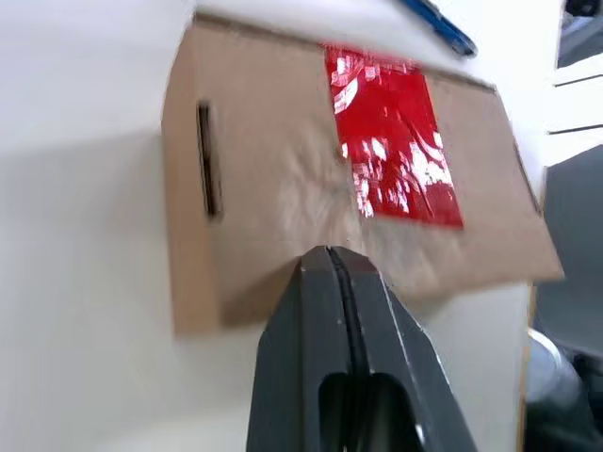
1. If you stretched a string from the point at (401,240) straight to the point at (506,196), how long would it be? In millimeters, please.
Around 56 millimeters.
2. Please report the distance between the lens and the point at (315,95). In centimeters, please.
11.5 centimeters from the camera.
